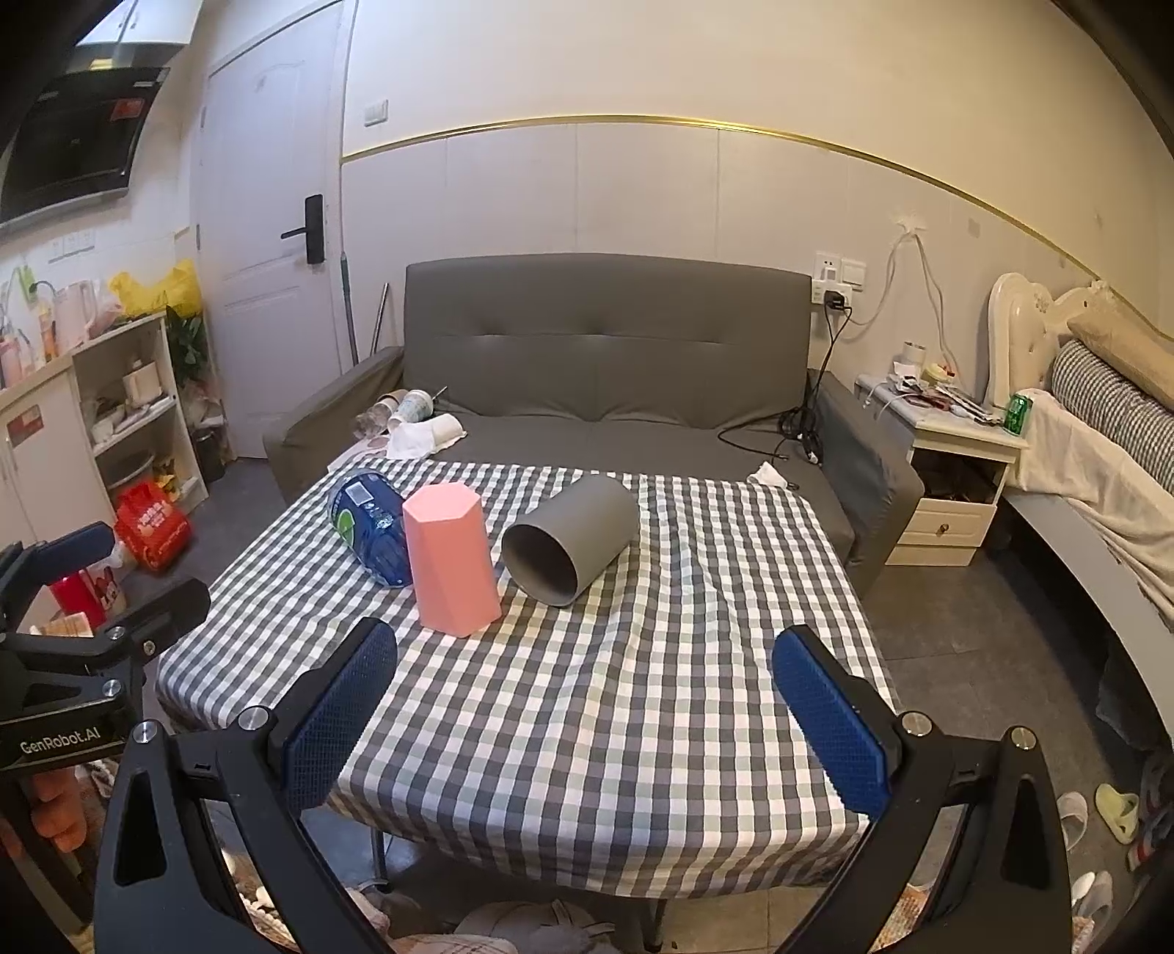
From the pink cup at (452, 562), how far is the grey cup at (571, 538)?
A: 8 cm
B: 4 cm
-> A
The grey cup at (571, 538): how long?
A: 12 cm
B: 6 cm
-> A
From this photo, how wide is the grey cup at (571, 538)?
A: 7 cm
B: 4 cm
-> A
